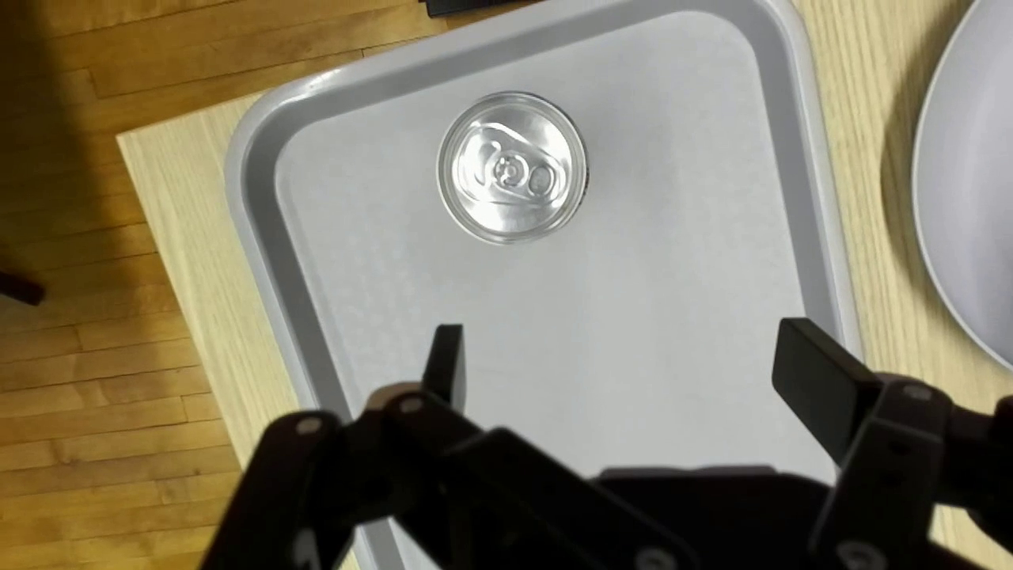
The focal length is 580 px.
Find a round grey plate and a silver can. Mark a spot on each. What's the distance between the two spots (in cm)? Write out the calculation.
Round grey plate: pixel (961, 183), depth ≈ 29.3 cm
Silver can: pixel (511, 167), depth ≈ 20.6 cm
Gap in the image plane ≈ 22.9 cm
Depth gap = 29.3 - 20.6 = 8.7 cm
Straight-line distance = √(gap in the image plane² + depth gap²) = √(22.9² + 8.7²) = 24.5 cm
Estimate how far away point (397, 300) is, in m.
0.330
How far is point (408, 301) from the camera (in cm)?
32.9
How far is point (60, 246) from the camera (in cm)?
112.9
